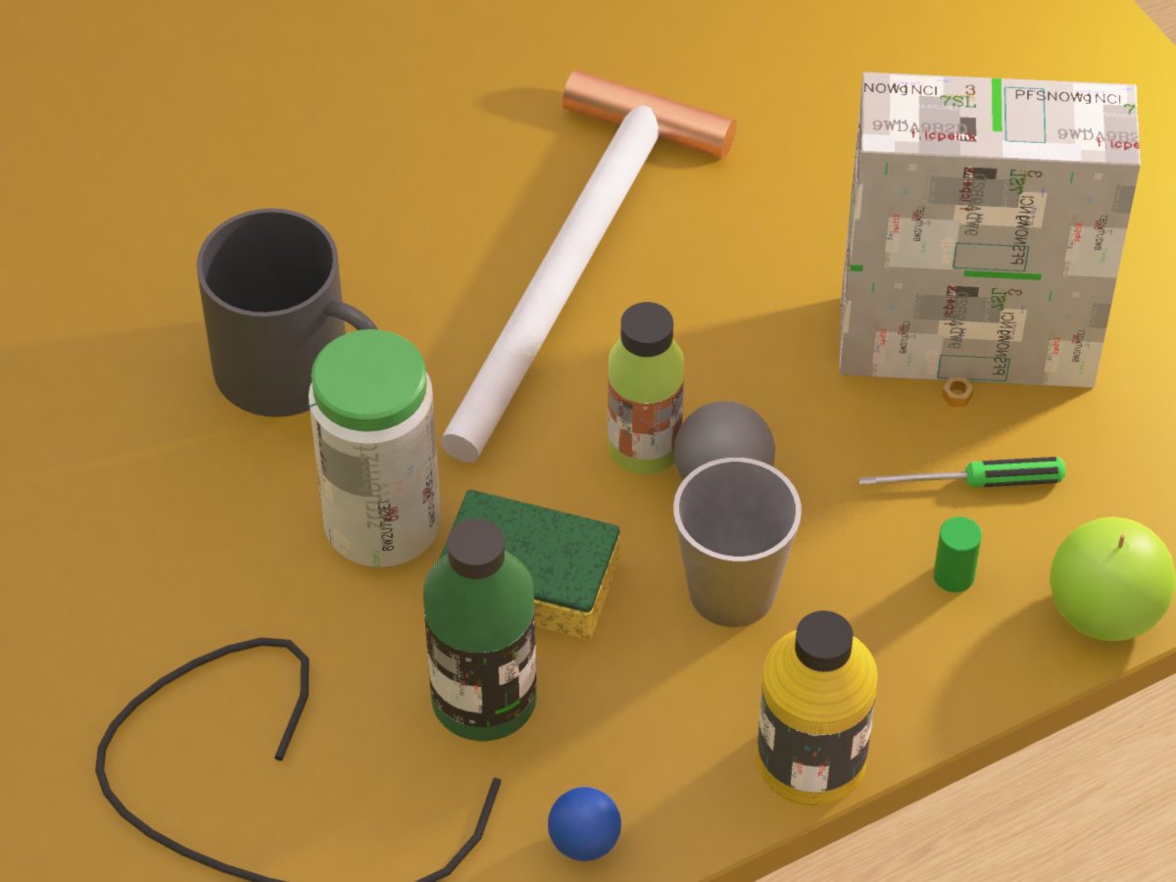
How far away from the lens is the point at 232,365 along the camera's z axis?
6.070 feet

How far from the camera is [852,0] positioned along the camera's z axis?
2.09 m

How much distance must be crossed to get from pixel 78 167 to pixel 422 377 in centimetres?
39.6

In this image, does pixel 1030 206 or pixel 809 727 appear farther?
pixel 1030 206

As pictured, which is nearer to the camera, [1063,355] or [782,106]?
[1063,355]

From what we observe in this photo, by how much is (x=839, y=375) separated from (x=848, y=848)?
35.69 inches

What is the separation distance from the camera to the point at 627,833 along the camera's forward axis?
5.599ft

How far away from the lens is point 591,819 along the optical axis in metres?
1.67

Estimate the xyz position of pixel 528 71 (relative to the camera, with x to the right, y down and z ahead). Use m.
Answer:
(-0.039, -0.242, 2.050)

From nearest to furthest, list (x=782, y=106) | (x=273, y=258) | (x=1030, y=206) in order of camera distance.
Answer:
1. (x=1030, y=206)
2. (x=273, y=258)
3. (x=782, y=106)

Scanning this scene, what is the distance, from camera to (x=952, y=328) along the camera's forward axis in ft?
6.08

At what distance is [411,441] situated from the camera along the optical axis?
5.656 ft

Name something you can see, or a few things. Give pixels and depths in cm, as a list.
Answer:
- hammer (579, 237): 193.1 cm
- bottle (645, 390): 178.8 cm

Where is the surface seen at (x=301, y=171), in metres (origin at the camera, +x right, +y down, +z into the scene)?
(-0.183, -0.172, 1.998)

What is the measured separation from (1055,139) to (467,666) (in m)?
0.44

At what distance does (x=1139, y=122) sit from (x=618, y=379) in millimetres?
443

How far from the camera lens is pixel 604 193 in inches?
76.87

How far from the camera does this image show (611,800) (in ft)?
5.52
